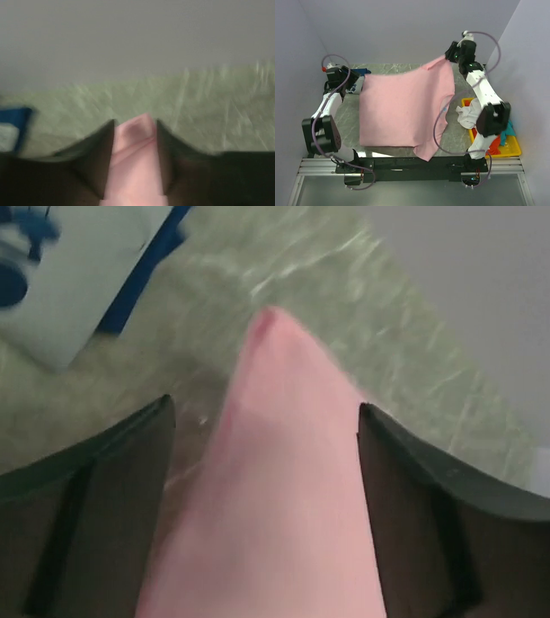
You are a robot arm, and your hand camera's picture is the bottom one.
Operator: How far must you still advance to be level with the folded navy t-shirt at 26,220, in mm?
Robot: approx. 119 mm
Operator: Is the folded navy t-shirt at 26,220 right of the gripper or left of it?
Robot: left
